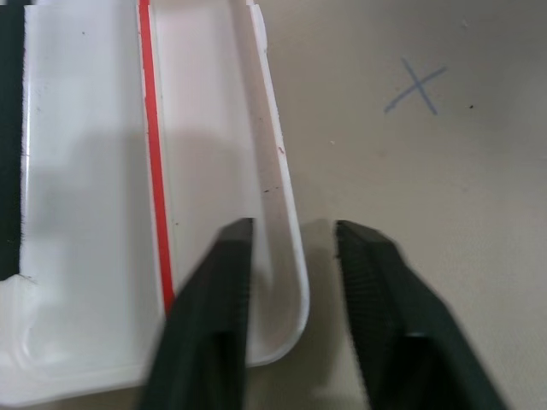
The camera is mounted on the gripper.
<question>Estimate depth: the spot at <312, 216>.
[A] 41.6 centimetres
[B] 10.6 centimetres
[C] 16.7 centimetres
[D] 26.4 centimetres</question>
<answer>B</answer>
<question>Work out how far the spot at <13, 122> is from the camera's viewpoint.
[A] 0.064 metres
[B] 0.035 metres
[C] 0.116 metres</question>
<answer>C</answer>
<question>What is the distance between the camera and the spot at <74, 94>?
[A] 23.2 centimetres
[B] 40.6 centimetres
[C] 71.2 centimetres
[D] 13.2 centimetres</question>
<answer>D</answer>
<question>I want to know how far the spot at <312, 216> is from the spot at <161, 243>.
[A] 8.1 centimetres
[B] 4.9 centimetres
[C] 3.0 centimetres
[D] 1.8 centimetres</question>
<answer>B</answer>
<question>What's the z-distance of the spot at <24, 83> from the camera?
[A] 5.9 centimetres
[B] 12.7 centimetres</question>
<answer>B</answer>
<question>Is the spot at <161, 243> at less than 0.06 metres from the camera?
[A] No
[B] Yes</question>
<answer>A</answer>
